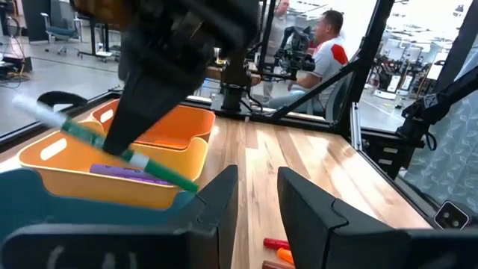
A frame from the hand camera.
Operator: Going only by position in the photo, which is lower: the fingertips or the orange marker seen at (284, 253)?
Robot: the orange marker seen at (284, 253)
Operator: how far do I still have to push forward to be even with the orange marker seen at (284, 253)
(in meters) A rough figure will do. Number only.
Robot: 0.14
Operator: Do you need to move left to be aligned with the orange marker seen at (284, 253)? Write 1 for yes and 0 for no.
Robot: 0
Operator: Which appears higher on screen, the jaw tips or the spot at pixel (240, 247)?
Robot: the jaw tips
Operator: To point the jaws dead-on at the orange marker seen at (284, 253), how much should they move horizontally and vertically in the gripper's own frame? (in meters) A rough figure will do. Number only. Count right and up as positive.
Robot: 0.04, -0.19
